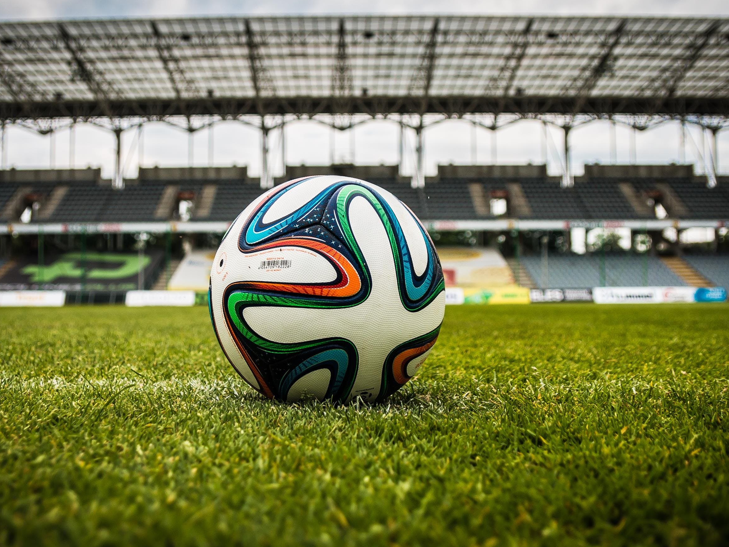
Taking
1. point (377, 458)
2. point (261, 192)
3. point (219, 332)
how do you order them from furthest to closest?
point (261, 192)
point (219, 332)
point (377, 458)

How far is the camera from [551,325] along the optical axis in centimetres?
907

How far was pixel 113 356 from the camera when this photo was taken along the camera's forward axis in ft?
15.2

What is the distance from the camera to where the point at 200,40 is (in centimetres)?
2490

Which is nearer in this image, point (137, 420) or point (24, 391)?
point (137, 420)

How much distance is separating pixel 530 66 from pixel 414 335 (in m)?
28.5

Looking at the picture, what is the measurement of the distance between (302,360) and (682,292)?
89.8 ft

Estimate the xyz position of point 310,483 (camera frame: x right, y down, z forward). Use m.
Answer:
(-0.16, 0.62, 1.56)

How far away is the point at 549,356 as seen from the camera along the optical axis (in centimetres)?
482

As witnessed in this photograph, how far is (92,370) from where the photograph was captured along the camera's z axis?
376cm

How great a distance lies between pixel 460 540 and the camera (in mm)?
1245

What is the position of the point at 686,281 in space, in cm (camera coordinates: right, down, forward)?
(1742, 44, 2949)

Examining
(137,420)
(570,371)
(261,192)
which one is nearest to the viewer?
(137,420)

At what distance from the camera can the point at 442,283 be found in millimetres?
2783

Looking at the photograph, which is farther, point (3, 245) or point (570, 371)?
point (3, 245)

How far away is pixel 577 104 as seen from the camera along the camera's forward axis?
30.7 meters

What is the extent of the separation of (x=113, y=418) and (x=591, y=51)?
29.2 meters

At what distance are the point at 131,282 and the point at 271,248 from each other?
28.5 m

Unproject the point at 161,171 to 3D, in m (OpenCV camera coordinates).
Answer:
(-13.36, -6.67, 34.84)

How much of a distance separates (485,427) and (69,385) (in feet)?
8.11

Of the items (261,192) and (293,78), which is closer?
(293,78)

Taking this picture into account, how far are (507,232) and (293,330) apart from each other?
108 feet

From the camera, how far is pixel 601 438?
2.08 metres
